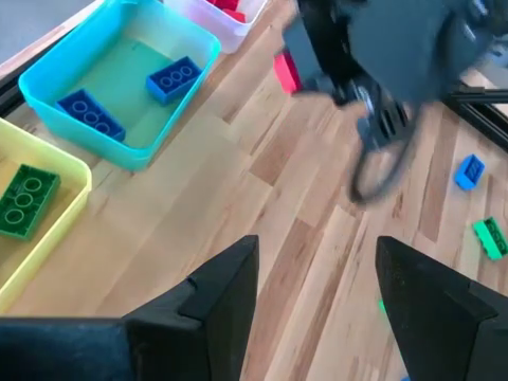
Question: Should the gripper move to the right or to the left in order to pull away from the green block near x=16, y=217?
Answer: right

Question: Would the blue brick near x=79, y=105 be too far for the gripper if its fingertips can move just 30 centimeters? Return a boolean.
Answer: true

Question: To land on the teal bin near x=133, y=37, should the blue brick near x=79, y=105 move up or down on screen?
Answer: up

